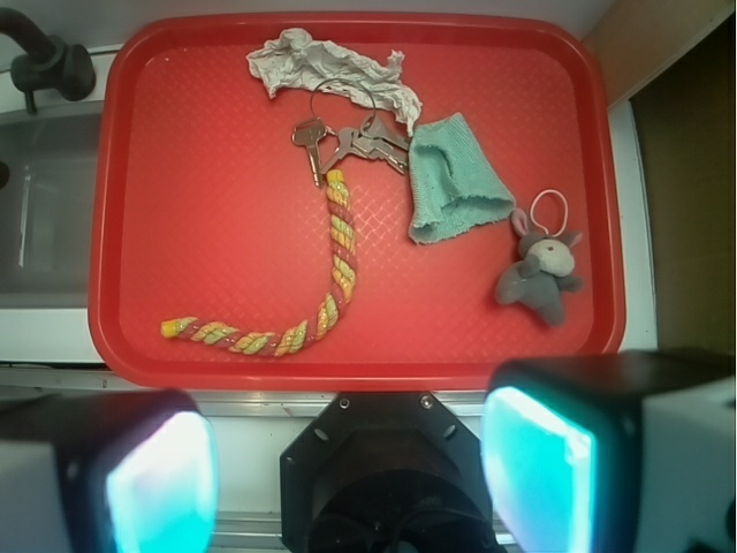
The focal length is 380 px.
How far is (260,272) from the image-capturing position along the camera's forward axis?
28.5 centimetres

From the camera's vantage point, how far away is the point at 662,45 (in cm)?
23.2

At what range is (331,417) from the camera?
0.264 m

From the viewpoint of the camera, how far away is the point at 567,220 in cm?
29.0

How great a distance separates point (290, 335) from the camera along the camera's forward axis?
272 mm

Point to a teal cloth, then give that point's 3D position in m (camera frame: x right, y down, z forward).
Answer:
(455, 186), at (0.075, -0.069, 0.271)

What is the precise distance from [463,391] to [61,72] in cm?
39.9

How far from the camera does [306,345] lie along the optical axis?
0.276 meters

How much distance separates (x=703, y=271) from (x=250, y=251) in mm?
335

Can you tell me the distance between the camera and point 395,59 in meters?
0.265

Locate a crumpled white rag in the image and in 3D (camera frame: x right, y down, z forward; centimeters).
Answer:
[328, 63], at (-1.6, -16.7, 28.6)

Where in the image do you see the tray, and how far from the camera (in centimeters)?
(196, 173), 29.2 centimeters

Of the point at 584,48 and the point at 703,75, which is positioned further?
the point at 584,48

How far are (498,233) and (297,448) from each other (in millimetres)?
215

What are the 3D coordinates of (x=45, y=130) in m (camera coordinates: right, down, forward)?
(-0.261, -0.129, 0.301)

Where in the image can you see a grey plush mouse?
[539,271]

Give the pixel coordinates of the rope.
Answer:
(342, 247)

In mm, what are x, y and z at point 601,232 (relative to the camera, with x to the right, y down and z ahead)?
(196, -39, 286)

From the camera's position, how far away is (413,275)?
0.940 feet

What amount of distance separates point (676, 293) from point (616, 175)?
107 millimetres
